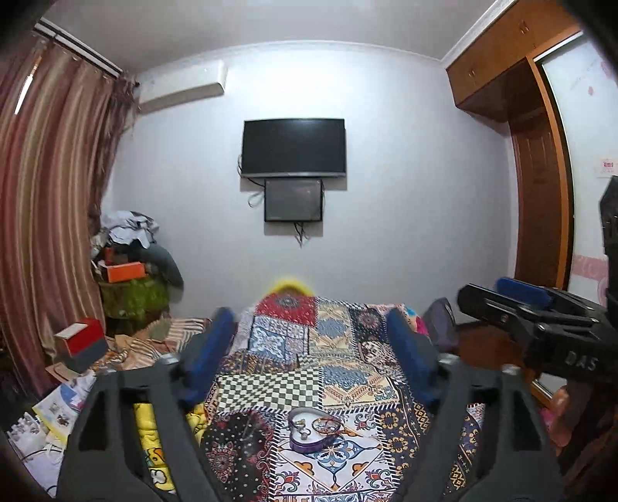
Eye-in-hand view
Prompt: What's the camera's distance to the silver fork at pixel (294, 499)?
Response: silver fork not visible

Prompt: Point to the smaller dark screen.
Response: (294, 200)

